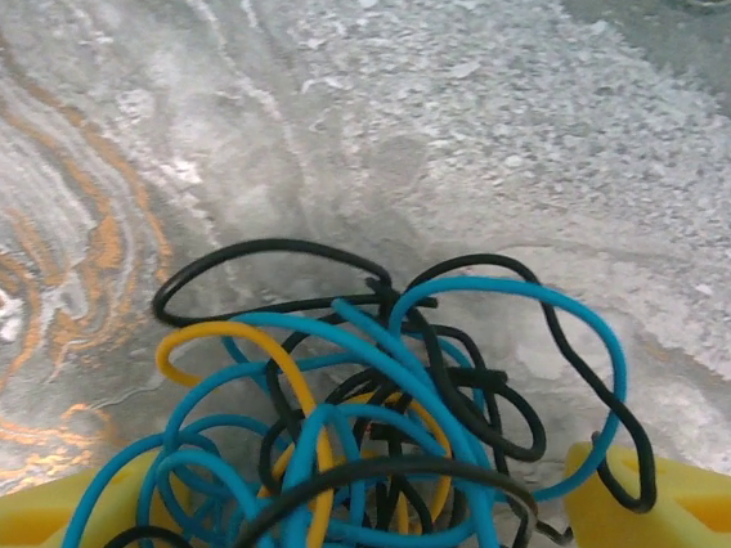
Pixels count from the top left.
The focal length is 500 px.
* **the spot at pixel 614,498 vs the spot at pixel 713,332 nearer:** the spot at pixel 614,498
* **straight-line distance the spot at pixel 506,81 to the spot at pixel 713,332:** 6.8 cm
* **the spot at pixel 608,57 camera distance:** 10.2 cm
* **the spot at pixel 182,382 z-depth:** 9.0 cm
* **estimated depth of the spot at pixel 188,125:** 9.5 cm
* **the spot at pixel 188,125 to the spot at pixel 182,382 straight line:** 4.8 cm
